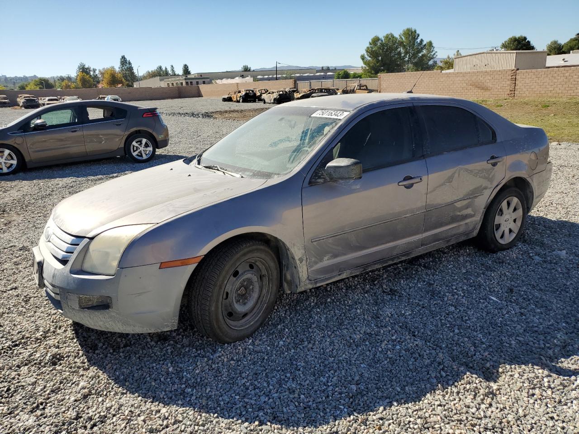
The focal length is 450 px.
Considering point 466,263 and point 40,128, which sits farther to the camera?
point 40,128

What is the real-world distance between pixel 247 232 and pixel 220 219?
0.21 m

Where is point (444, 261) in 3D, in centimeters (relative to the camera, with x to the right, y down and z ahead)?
(161, 47, 465)

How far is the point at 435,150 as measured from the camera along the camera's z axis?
13.6 ft

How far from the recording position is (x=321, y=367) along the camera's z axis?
3.05 meters

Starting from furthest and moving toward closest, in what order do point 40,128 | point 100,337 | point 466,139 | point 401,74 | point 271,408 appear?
1. point 401,74
2. point 40,128
3. point 466,139
4. point 100,337
5. point 271,408

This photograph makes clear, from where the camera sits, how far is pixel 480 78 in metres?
29.3

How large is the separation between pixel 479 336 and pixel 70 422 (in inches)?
111

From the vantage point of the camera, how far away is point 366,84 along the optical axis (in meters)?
45.7

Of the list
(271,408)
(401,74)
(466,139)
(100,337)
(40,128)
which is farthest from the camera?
(401,74)

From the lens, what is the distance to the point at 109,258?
2.92 m

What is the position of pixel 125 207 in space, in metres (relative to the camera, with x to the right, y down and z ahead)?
(-1.20, -0.07, 3.30)

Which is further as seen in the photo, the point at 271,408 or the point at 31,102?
the point at 31,102

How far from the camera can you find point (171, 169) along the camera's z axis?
4258 millimetres

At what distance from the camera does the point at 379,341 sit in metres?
3.33

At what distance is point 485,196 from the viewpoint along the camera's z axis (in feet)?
14.8

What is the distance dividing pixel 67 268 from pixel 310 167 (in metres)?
1.87

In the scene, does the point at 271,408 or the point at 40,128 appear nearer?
the point at 271,408

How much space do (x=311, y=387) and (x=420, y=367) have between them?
765mm

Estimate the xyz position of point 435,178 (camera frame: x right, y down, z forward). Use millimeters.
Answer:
(1326, -350, 4066)

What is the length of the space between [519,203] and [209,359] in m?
3.67

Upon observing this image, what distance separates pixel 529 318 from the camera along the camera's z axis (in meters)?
3.57

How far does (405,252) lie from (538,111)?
2032 centimetres
